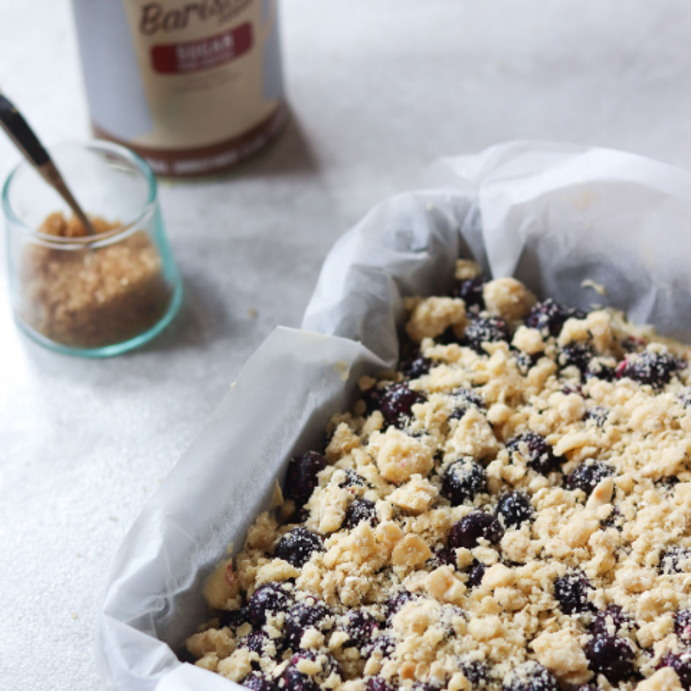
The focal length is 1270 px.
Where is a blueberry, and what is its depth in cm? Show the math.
Position in the image: (648, 369)
Endpoints: (616, 367), (678, 369)
Apparent span = √((678 − 616)² + (369 − 367)²) = 62 px
Actual span ≈ 2.0 cm
Depth = focal length × actual span / apparent span = 1270 × 2.0 / 62 = 41.0 cm
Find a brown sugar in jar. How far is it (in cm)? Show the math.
Position in the image: (92, 285)
Endpoints: (20, 282), (170, 288)
Apparent span = √((170 − 20)² + (288 − 282)²) = 150 px
Actual span ≈ 5.5 cm
Depth = focal length × actual span / apparent span = 1270 × 5.5 / 150 = 46.6 cm
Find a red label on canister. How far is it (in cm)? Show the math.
Position in the image: (202, 52)
Endpoints: (153, 65), (251, 39)
Apparent span = √((251 − 153)² + (65 − 39)²) = 101 px
Actual span ≈ 3.9 cm
Depth = focal length × actual span / apparent span = 1270 × 3.9 / 101 = 49.0 cm
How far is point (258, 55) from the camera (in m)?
0.497
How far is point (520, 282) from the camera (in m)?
0.451
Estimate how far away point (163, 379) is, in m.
0.466
